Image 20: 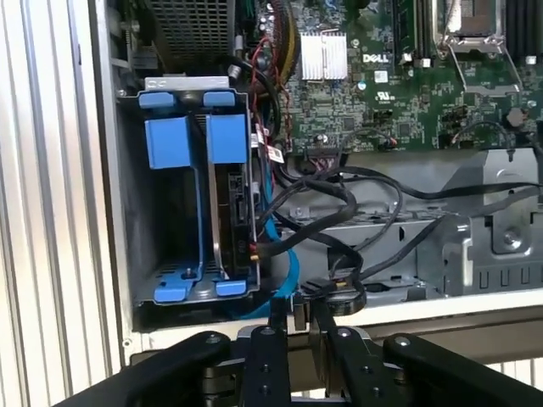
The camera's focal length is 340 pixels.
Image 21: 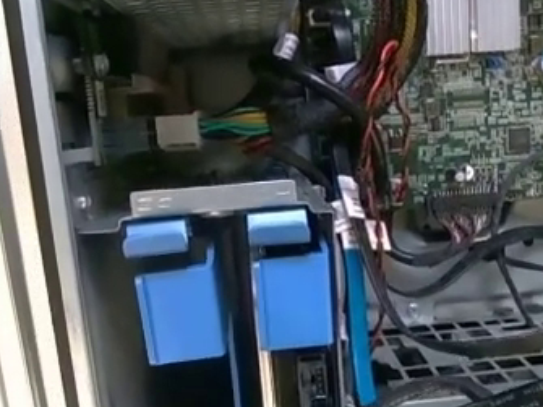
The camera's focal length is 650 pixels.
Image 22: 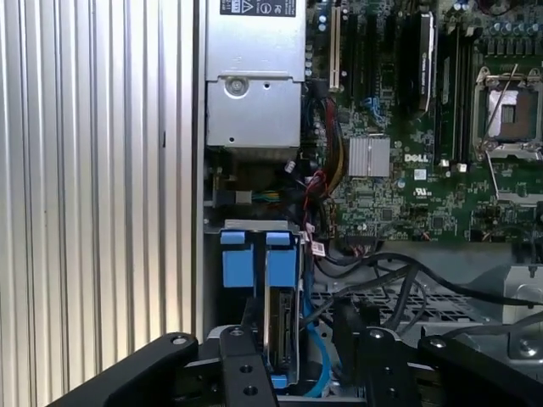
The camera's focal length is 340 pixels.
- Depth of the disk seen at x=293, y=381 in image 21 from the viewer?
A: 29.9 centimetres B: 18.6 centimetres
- B
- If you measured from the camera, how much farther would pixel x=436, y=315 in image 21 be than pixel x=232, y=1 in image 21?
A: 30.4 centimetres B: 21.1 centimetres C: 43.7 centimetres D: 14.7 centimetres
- D
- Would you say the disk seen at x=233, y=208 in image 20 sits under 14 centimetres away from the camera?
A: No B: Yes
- A
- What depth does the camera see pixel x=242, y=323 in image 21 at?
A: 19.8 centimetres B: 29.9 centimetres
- A
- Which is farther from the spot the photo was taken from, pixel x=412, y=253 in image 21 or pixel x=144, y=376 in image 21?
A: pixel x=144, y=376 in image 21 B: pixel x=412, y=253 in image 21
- B
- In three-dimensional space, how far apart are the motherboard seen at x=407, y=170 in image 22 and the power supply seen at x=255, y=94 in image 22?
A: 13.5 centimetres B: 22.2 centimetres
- B
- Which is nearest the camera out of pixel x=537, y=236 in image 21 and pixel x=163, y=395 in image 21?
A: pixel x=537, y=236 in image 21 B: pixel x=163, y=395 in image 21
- B
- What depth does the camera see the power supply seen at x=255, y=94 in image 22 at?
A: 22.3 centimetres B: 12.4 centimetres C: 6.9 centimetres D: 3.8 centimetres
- A
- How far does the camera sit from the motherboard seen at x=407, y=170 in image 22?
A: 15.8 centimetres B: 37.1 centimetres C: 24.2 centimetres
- B
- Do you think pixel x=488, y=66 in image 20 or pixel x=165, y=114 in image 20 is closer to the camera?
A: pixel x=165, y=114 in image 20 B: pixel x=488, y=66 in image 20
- A
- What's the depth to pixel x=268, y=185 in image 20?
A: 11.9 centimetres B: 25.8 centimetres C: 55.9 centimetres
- B
